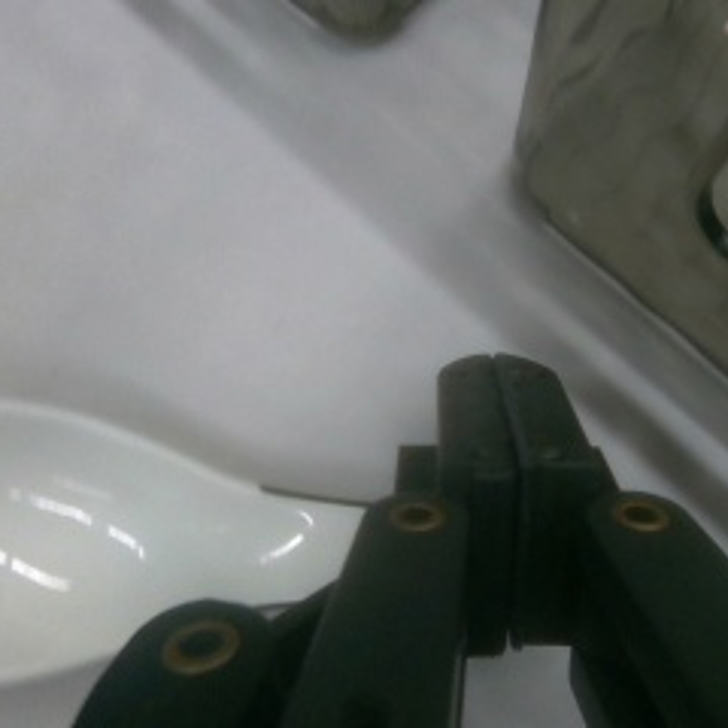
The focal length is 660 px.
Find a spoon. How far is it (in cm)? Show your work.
Location: (7, 529)
Edge pixels: (75, 417), (75, 665)
Size in the image = 665 - 417 = 248 px
Real size ≈ 3.4 cm
Distance from the camera = focal length × real size / size in the image = 660 × 3.4 / 248 = 9.0 cm
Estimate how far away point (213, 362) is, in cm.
12.3
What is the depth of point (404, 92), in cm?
13.7
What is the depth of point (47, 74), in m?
0.138
